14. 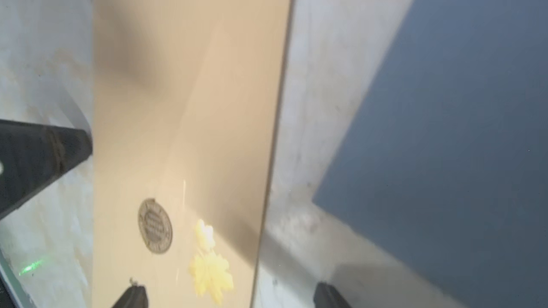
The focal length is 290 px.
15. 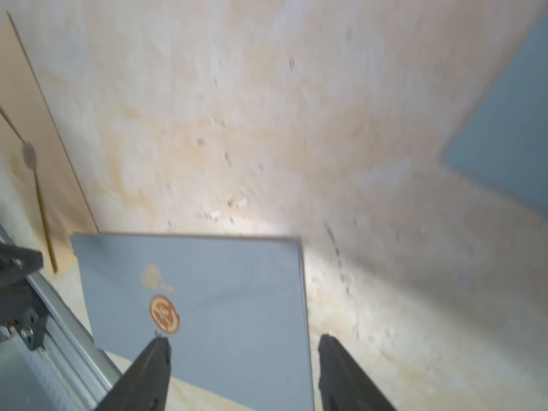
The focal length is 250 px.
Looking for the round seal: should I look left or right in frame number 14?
left

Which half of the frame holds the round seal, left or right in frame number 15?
left

